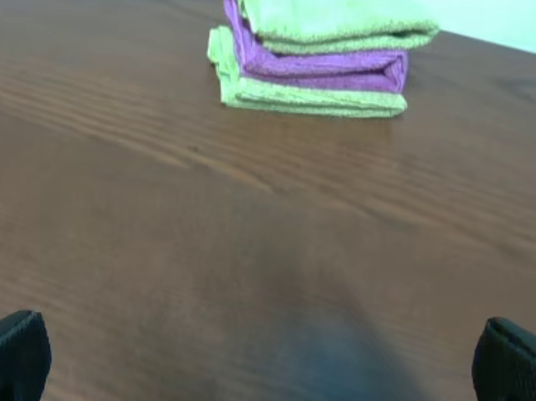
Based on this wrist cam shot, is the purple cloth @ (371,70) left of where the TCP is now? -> no
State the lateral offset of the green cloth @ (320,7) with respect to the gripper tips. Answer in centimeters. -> Roughly 4.7 centimeters right.
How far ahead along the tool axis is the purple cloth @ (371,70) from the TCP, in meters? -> 0.304 meters along the approach axis.
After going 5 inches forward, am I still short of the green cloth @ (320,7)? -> yes
